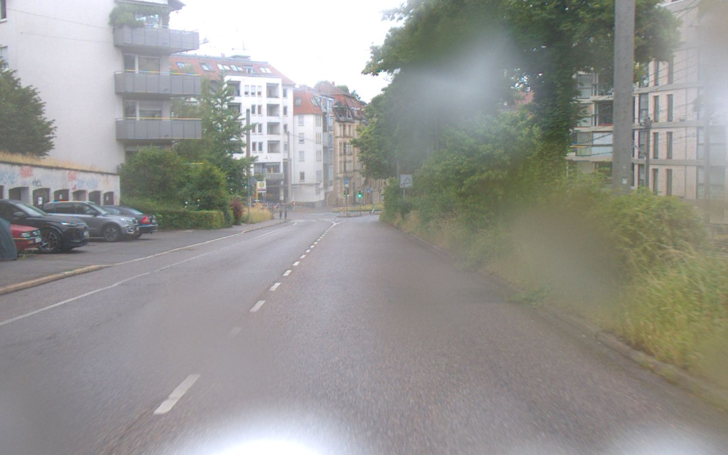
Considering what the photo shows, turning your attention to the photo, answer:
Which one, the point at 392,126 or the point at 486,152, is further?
the point at 392,126

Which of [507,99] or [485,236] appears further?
[507,99]

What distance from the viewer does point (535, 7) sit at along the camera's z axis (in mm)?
17151

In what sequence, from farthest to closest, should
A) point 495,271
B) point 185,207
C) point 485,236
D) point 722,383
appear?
point 185,207, point 485,236, point 495,271, point 722,383

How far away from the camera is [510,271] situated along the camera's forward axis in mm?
16431

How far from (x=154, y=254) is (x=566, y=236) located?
56.5ft

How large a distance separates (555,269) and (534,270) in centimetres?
103

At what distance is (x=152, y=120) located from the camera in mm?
57580

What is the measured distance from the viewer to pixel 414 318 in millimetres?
11533

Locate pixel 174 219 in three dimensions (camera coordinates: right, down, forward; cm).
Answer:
(-1119, -47, 5031)

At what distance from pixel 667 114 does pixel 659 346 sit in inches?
2544

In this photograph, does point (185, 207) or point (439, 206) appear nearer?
point (439, 206)

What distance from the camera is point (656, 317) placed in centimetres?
853

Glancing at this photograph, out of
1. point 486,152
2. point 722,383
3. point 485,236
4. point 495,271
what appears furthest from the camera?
point 486,152

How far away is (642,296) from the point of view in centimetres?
936

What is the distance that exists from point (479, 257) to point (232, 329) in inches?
402

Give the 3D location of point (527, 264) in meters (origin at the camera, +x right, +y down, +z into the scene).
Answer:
(2.81, 0.61, 14.60)

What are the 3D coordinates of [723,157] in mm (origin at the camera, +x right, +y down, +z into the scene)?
(26321, -4891, 62040)

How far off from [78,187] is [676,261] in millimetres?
37554

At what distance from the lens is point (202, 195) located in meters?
51.5

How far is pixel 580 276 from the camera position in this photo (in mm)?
11872

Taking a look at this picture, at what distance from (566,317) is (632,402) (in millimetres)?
4795

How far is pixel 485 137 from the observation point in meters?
22.9
